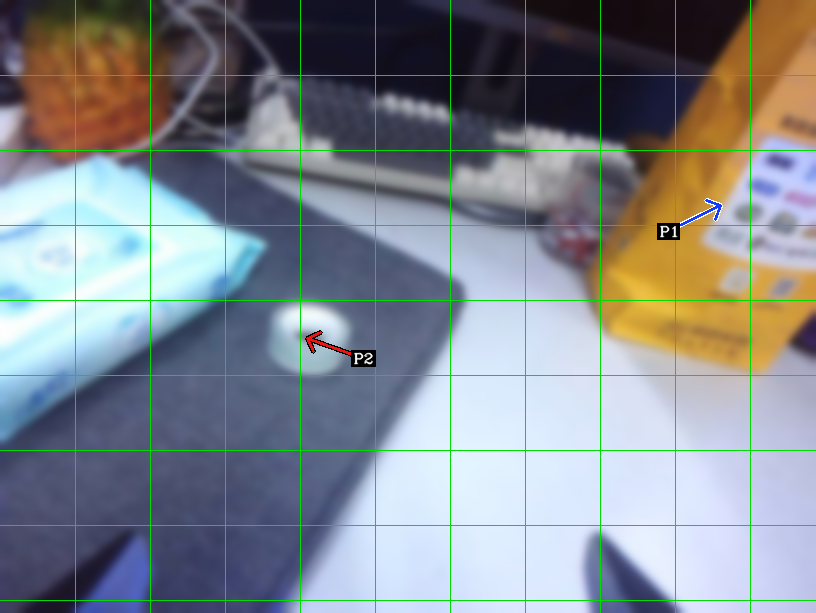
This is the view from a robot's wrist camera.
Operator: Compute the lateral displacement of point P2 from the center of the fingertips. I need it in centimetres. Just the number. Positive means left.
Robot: +6.0
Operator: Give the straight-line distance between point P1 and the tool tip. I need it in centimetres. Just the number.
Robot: 39.4
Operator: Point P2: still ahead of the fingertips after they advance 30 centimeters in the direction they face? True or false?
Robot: false
